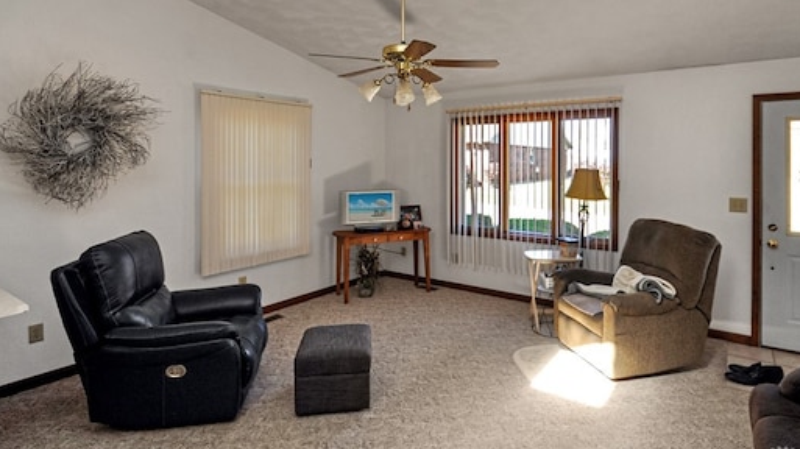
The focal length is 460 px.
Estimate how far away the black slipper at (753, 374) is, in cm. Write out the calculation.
Edges: (724, 376), (783, 372)
True span parallel to the image plane ≈ 40.7 cm
Apparent span = sqrt((783 - 724)^2 + (376 - 372)^2) = 59 px
Distance = focal length * true span / apparent span = 460 * 40.7 / 59 = 317.3 cm
